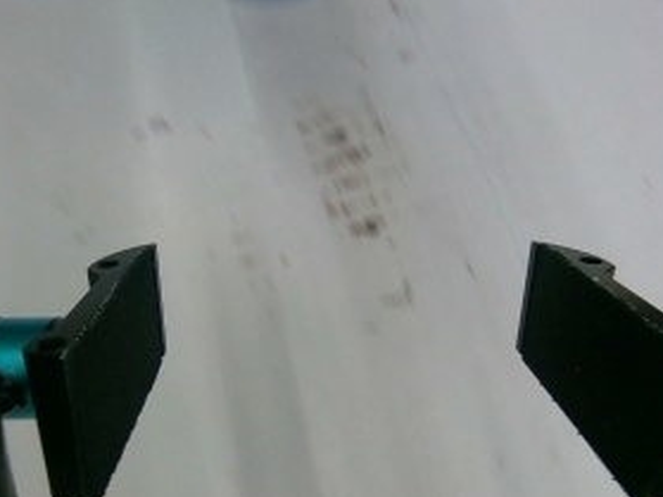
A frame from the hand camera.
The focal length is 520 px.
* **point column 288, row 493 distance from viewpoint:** 7.4 inches
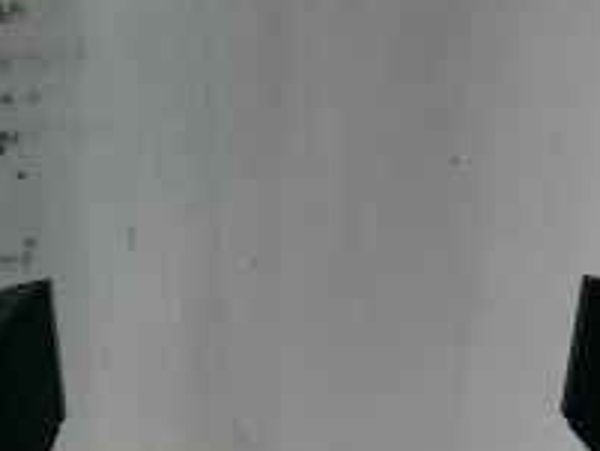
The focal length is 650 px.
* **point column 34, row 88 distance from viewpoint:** 7.1 inches
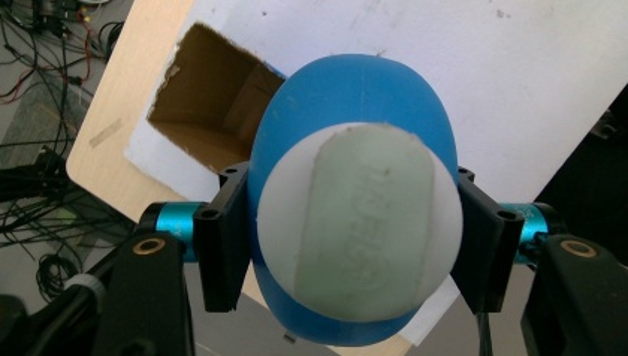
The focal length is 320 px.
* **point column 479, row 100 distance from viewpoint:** 15.4 inches
